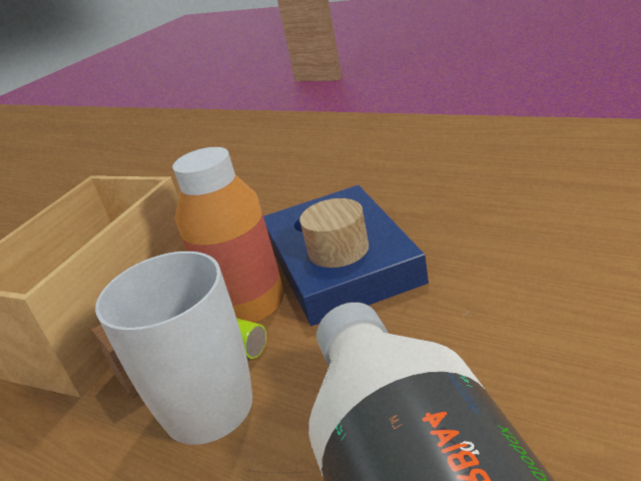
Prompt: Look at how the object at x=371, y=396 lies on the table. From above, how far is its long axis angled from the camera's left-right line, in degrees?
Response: Roughly 73°

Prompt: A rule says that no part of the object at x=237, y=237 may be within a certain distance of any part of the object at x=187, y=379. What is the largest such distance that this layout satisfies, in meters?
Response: Roughly 0.033 metres

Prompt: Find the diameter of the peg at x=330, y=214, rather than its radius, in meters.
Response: Roughly 0.036 metres

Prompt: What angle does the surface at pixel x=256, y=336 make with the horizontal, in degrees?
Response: Roughly 90°

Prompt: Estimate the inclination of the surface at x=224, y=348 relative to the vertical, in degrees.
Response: Roughly 1°

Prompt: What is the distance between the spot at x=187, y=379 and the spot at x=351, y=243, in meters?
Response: Roughly 0.124 metres

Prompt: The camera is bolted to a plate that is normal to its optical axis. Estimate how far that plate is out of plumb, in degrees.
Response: Roughly 31°

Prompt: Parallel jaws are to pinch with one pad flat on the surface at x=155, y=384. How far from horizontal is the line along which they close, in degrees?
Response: Roughly 2°

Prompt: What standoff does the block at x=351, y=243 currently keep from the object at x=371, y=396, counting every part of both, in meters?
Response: Roughly 0.052 metres

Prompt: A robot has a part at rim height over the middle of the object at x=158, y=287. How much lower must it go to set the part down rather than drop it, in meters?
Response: Roughly 0.072 metres

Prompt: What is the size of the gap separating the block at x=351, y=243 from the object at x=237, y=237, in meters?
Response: Roughly 0.004 metres

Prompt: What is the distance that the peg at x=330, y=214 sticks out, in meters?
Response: Roughly 0.024 metres

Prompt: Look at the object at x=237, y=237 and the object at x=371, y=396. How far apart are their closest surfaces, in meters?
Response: Roughly 0.075 metres

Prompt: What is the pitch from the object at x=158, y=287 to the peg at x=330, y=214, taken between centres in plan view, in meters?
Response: Roughly 0.115 metres

